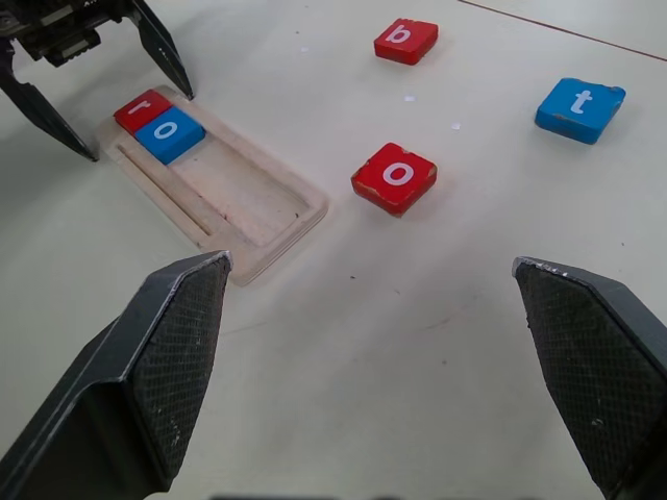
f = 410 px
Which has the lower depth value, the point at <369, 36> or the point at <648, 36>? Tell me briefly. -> The point at <648, 36> is nearer the lens.
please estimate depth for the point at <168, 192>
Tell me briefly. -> Approximately 23.1 cm.
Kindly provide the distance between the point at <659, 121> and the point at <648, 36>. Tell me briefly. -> About 6.8 cm.
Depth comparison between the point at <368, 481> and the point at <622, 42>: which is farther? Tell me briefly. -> The point at <622, 42>, by depth.
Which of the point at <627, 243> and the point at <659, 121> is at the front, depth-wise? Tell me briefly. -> The point at <627, 243>.
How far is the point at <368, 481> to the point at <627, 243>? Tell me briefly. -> It comes to 13.6 cm.
